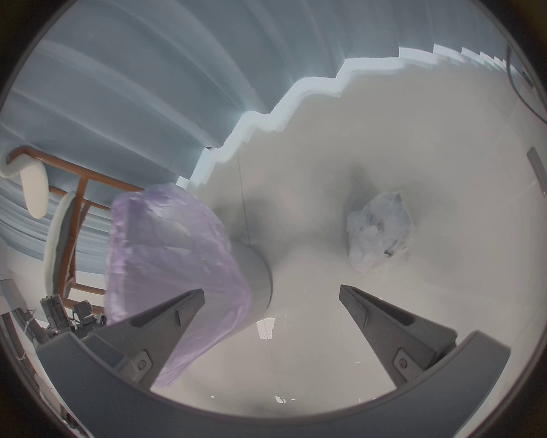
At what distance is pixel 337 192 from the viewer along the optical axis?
0.826 feet

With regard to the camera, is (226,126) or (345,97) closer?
(345,97)

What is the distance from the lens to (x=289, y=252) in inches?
10.64

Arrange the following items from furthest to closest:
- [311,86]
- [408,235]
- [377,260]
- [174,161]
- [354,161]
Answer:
[174,161] > [311,86] > [354,161] > [377,260] > [408,235]

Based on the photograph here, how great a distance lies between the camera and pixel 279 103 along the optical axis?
40.9cm

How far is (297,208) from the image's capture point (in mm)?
284

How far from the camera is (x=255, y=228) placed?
32.5 centimetres

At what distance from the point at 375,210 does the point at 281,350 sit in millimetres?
291

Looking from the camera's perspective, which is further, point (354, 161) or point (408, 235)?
point (354, 161)

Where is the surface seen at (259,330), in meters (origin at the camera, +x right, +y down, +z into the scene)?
(-0.027, 0.226, 0.256)

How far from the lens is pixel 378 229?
15.2 cm

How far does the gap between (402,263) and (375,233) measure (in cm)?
8.1

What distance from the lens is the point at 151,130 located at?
1.110 feet

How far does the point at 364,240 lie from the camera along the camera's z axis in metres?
0.17

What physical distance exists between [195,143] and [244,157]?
229mm

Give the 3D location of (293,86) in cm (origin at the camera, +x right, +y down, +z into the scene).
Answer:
(6.3, -41.6, 36.1)

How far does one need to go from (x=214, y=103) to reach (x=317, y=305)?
563mm

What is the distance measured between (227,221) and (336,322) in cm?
33.1

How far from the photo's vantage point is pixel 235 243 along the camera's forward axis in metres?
0.29

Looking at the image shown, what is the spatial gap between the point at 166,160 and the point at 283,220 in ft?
1.53

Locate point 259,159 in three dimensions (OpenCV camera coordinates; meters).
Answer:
(-0.036, -0.162, 0.380)

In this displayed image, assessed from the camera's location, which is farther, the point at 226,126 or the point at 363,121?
the point at 226,126

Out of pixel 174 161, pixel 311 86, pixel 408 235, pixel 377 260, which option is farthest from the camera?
pixel 174 161
